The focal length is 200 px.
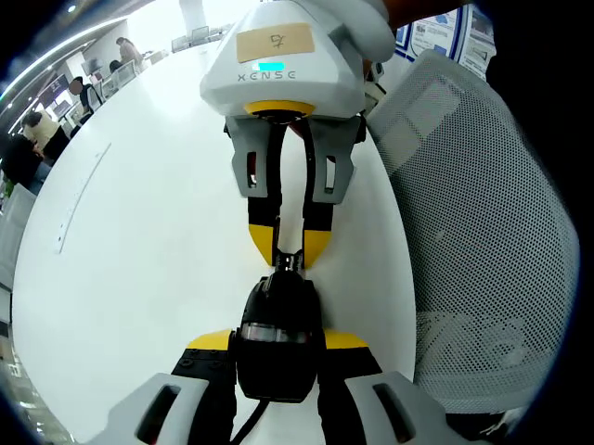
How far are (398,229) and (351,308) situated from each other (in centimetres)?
10.3

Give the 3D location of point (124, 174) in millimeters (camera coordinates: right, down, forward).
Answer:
(-310, -115, 270)

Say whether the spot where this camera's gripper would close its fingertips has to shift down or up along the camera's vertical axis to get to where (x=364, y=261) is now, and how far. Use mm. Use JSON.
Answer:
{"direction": "up", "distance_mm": 32}

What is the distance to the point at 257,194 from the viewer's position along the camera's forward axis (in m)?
0.148

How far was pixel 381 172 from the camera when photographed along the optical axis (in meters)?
0.227

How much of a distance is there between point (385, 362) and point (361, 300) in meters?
0.070

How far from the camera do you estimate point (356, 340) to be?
8.6 centimetres

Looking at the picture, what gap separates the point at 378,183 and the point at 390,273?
0.112 metres

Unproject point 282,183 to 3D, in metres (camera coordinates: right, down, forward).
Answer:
(-0.005, -0.061, 0.226)

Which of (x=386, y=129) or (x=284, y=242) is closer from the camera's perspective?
(x=284, y=242)

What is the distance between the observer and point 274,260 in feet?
0.595

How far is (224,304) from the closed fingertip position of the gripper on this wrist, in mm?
87

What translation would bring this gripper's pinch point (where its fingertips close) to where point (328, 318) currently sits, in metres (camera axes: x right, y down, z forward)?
(0.034, 0.017, 0.049)

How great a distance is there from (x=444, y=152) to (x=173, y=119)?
0.509 metres

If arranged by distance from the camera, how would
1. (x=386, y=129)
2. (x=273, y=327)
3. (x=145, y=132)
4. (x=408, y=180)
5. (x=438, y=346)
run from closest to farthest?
(x=273, y=327), (x=438, y=346), (x=408, y=180), (x=386, y=129), (x=145, y=132)

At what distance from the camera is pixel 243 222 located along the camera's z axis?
20.8 centimetres

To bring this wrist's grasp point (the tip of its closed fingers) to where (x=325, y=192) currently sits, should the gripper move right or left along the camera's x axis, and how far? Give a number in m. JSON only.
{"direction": "right", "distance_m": 0.023}

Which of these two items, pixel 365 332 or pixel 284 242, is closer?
pixel 365 332

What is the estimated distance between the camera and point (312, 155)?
121 millimetres

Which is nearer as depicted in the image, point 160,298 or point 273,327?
point 273,327

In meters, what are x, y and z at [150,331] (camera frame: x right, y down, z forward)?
(-0.152, 0.108, 0.162)

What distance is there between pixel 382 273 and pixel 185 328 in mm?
207

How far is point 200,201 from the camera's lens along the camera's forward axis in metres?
0.224

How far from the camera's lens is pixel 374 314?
162 mm

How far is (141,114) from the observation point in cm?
38.7

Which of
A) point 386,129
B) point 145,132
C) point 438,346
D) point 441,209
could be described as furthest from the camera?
point 145,132

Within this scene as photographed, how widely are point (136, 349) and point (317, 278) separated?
0.228 m
